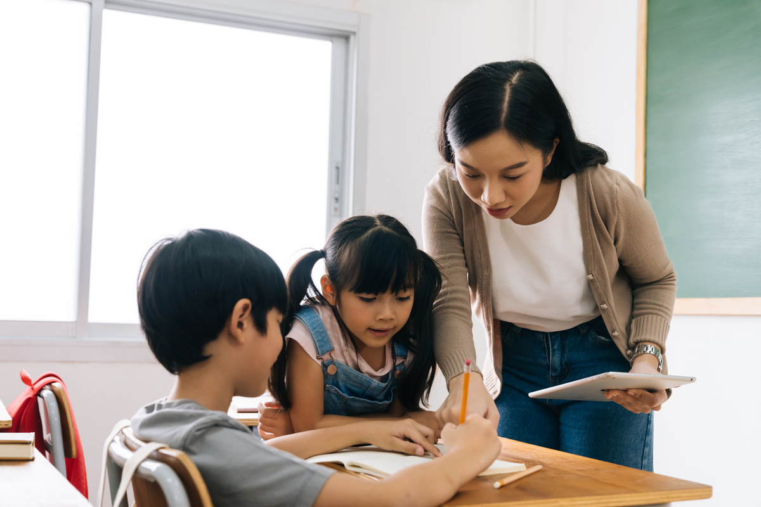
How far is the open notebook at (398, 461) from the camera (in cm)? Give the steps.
Opposite edges: (307, 460), (524, 468)
Real span ≈ 31.1 cm
Apparent span = √((524 − 307)² + (468 − 460)²) = 217 px
Focal length ≈ 660 px
Depth = focal length × real span ÷ apparent span = 660 × 31.1 ÷ 217 = 94.6 cm
